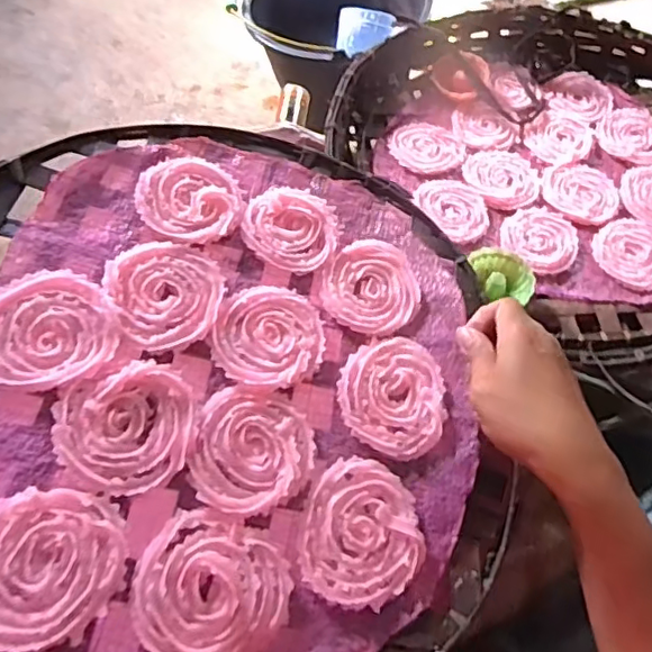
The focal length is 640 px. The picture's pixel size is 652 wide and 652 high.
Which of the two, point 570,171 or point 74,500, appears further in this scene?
point 570,171

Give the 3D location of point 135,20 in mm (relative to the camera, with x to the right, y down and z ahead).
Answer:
(-442, -716, 1458)

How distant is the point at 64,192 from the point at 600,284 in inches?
17.45

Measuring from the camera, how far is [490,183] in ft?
2.022

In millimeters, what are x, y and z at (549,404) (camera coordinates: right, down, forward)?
(131, 43, 375)

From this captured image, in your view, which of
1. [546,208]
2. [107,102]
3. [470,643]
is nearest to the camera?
[470,643]

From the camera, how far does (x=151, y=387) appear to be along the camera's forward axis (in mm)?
406

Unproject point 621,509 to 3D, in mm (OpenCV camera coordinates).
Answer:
(162, 97, 357)

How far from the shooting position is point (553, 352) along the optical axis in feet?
1.320

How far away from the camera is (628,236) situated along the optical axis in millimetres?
580

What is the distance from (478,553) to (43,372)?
28.1 centimetres

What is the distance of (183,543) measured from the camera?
38.0cm

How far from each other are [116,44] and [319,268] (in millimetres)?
1171

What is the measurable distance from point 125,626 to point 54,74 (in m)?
1.299

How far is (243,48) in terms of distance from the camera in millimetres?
1361

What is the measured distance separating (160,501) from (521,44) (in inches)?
23.87

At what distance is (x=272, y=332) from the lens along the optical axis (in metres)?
0.446

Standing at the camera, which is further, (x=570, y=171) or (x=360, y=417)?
(x=570, y=171)

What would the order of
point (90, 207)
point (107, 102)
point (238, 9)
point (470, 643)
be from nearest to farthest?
point (90, 207) → point (470, 643) → point (238, 9) → point (107, 102)

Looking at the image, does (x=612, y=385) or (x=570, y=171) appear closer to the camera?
(x=612, y=385)

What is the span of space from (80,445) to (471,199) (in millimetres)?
398

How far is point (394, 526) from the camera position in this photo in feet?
1.351

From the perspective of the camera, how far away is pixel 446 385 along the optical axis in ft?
1.486
